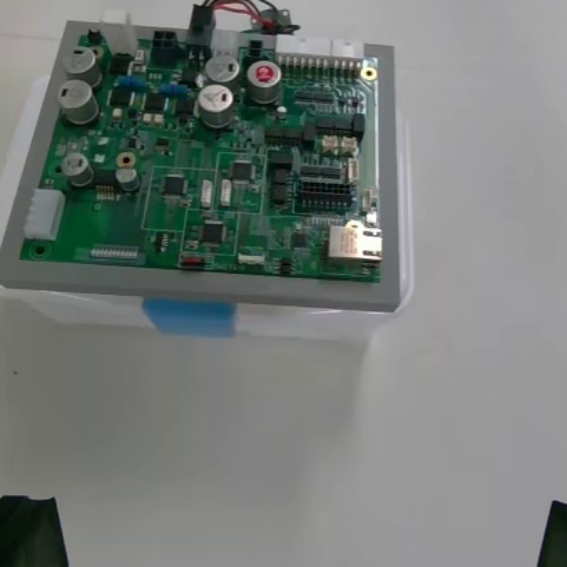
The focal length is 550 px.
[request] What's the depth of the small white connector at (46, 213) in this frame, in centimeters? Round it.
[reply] 26 centimeters
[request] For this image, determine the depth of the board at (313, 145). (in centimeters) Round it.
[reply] 29 centimeters
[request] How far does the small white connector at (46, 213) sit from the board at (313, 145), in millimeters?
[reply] 135 millimeters
